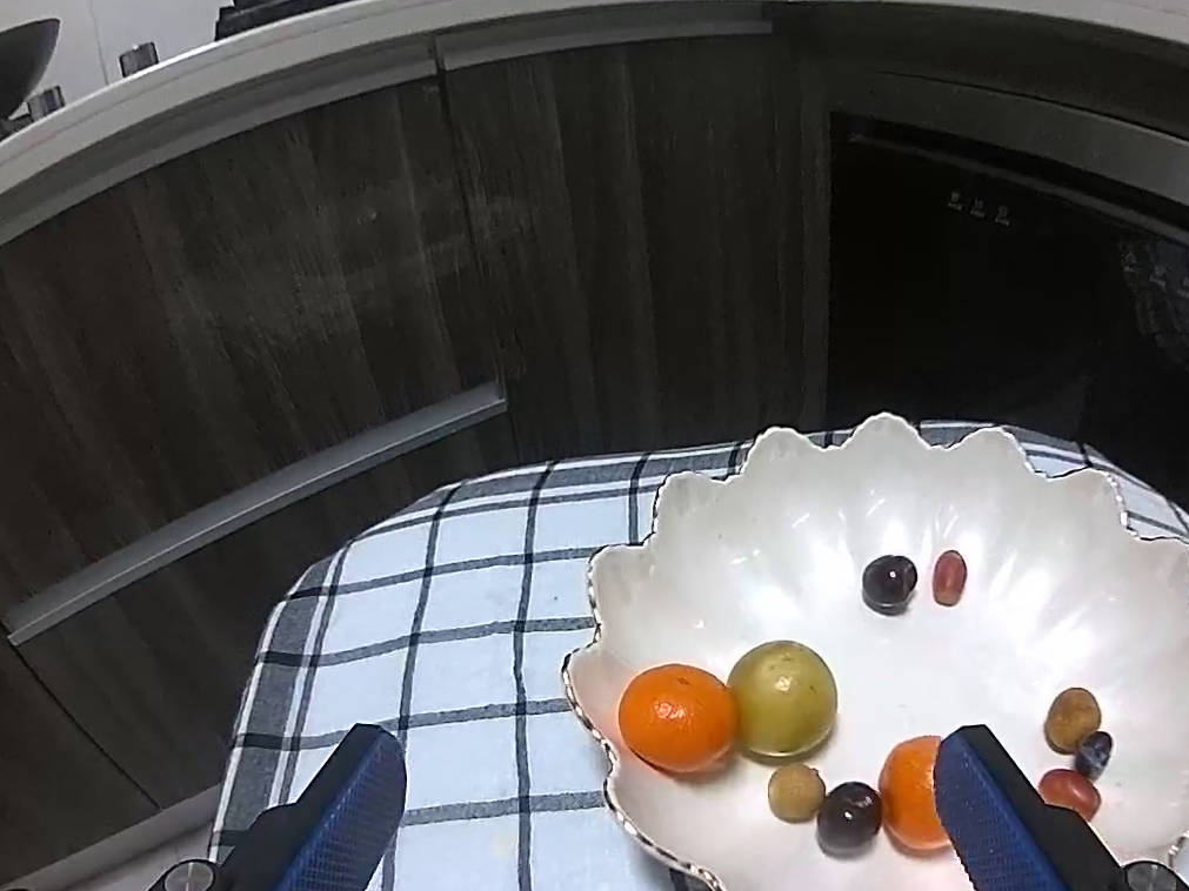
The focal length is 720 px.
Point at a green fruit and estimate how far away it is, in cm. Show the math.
Location: (779, 682)
Edges: (738, 710), (835, 686)
Size in pixels = sqrt((835 - 738)^2 + (710 - 686)^2) = 100 px
True size ≈ 4.1 cm
Depth = focal length * true size / size in pixels = 720 * 4.1 / 100 = 29.5 cm
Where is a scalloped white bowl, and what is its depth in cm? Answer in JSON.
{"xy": [759, 555], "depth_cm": 36.9}
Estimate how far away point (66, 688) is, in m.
0.55
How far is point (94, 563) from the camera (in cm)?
52.9
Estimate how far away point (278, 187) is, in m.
0.47
